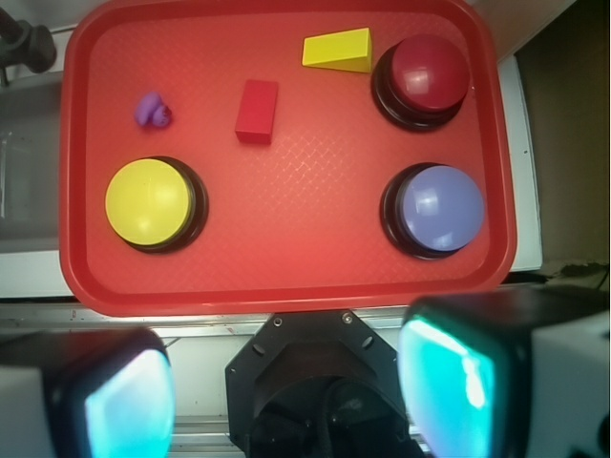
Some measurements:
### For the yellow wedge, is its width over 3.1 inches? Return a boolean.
false

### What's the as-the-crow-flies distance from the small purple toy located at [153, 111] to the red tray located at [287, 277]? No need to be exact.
approximately 8 inches

